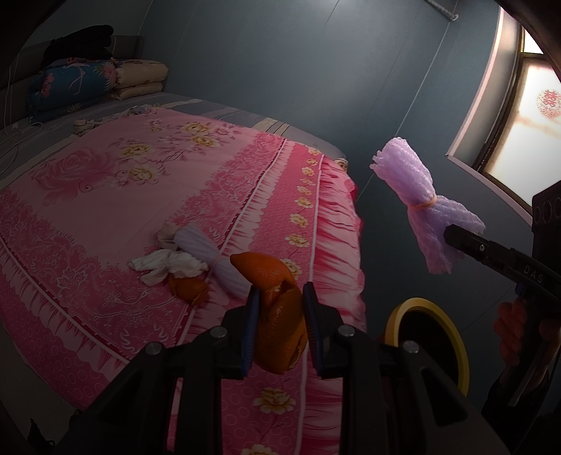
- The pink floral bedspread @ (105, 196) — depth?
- The range from the camera to the pink floral bedspread @ (105, 196) is 14.9 inches.
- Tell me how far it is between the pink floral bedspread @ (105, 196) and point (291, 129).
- Measured point to point, the pink floral bedspread @ (105, 196) and point (291, 129) are 54.3 inches apart.
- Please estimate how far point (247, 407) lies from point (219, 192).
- Between point (247, 407) and point (219, 192), the distance is 19.1 inches.
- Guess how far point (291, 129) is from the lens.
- Looking through the camera, point (291, 129) is about 57.2 inches away.
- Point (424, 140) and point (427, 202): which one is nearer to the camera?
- For point (424, 140) versus point (427, 202), closer to the camera is point (427, 202).
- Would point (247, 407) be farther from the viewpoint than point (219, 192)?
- No.
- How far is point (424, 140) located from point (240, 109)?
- The straight-line distance between point (424, 140) and point (240, 109) is 56.5 inches.
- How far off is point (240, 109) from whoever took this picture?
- Point (240, 109) appears at a camera distance of 61.6 inches.
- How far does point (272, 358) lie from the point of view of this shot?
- From where the picture was taken, point (272, 358) is about 4.1 inches away.
